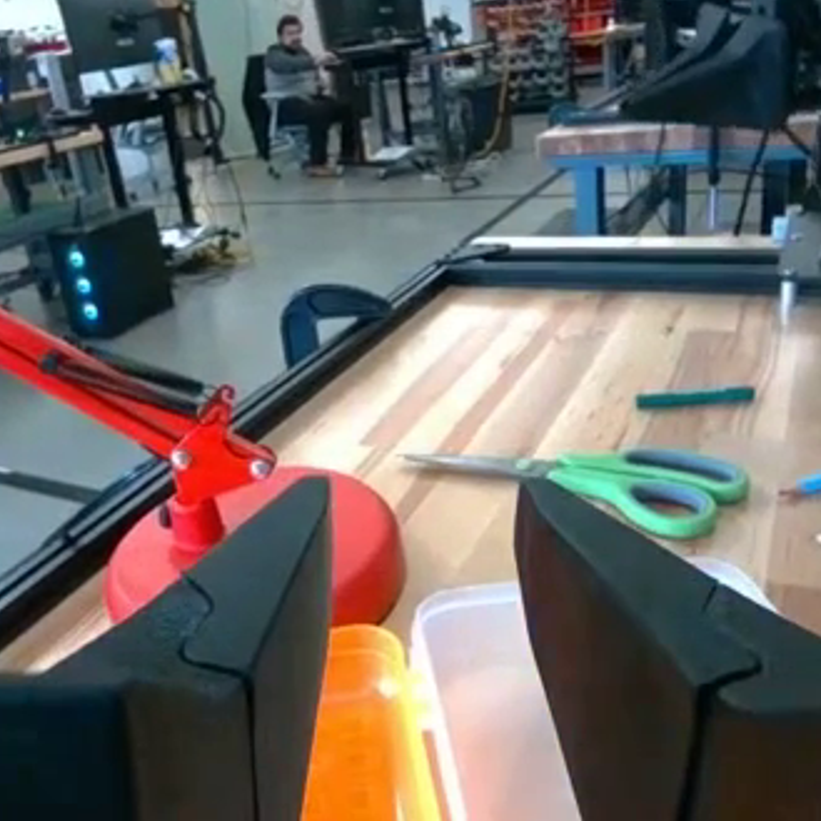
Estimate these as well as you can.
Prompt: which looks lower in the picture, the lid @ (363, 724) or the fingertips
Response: The lid @ (363, 724)

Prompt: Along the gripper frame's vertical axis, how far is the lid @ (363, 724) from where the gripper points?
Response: Down 175 millimeters

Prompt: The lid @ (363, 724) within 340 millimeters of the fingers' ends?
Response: Yes

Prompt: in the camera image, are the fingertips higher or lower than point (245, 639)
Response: Higher

